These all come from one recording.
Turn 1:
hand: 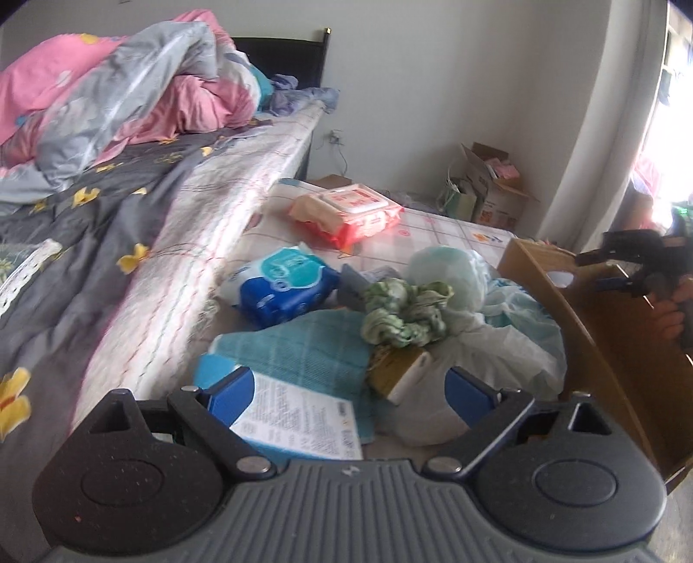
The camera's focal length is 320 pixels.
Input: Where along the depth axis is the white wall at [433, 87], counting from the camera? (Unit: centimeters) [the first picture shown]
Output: Roughly 163.1 cm
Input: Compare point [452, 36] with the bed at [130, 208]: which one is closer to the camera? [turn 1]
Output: The bed at [130, 208]
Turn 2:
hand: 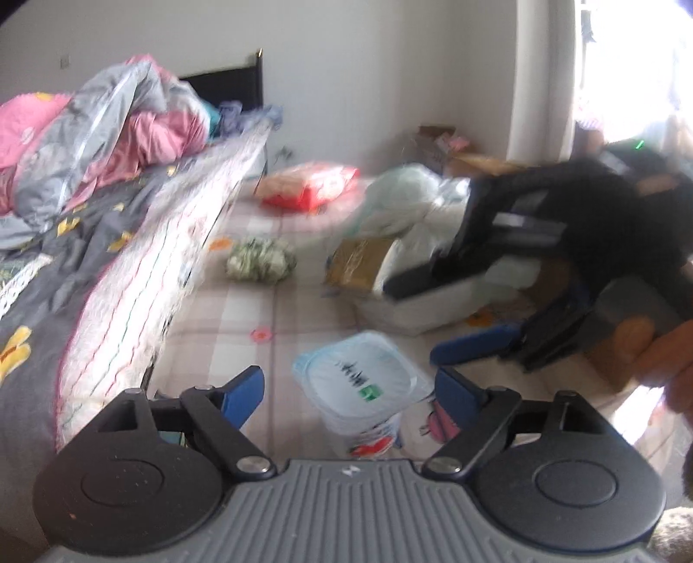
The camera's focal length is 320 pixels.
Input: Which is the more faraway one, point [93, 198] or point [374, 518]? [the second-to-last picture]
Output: Point [93, 198]
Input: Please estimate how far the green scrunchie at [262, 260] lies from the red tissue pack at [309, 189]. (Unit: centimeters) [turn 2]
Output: Roughly 23.2 cm
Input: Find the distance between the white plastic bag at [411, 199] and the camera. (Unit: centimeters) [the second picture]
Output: Roughly 32.5 cm
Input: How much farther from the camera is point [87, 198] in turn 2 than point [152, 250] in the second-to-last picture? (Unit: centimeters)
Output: 37.1 cm
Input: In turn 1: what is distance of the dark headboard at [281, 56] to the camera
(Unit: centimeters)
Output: Roughly 145.8 cm
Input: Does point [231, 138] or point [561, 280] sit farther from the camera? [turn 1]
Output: Point [231, 138]
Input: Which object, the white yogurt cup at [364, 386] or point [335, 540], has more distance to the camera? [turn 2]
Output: The white yogurt cup at [364, 386]
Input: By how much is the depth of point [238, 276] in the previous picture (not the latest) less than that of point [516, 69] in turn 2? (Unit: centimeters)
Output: 92.4 cm
